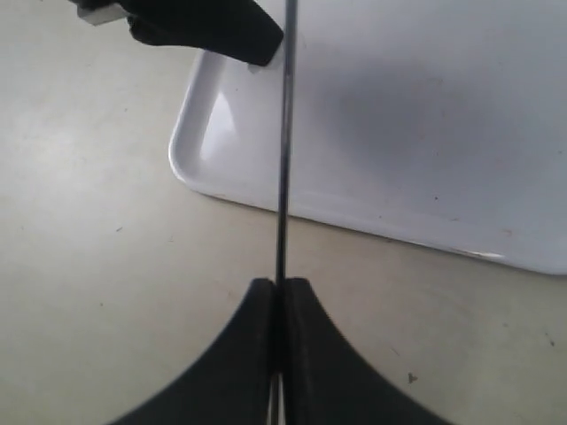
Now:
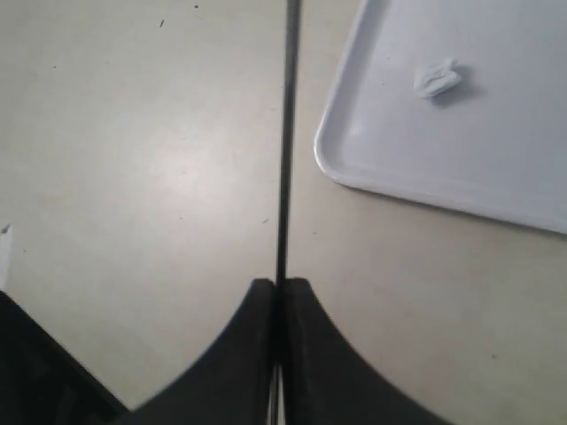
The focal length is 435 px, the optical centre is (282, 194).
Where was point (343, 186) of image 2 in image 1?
[198, 193]
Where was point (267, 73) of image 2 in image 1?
[118, 70]
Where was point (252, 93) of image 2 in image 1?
[101, 90]
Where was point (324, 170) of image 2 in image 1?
[179, 177]
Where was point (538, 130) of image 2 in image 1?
[368, 143]
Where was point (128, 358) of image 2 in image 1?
out of view
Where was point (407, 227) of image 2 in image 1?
[259, 233]
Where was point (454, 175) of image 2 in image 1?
[299, 183]
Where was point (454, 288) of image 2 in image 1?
hidden
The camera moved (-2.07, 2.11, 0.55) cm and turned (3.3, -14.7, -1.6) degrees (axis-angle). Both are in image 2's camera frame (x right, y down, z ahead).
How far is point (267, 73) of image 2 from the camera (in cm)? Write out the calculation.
Same point in image 1: (118, 70)
Lens distortion: small
With the camera's turn undone = (118, 70) rotated by (-3.3, 14.7, 1.6) degrees = (241, 100)
Shift in y = 100 − 73 = 27 px
Pixels from centre = 100 − 194 = -94 px
Depth = (focal length × move down − pixels from centre × move ahead) ÷ shift = (435 × 2.11 − (-94) × 0.55) ÷ 27 = (917.85 − (-51.7)) ÷ 27 = 969.55 ÷ 27 = 35.9 cm
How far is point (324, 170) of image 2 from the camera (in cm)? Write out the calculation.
Same point in image 1: (179, 177)
Lens distortion: small
With the camera's turn undone = (179, 177) rotated by (-3.3, 14.7, 1.6) degrees = (293, 201)
Shift in x = 293 − 324 = -31 px
Pixels from centre = 293 − 282 = 11 px
Depth = (focal length × move right − pixels from centre × move ahead) ÷ shift = (435 × (-2.07) − 11 × 0.55) ÷ (-31) = (-900.45 − 6.05) ÷ (-31) = -906.5 ÷ (-31) = 29.2 cm
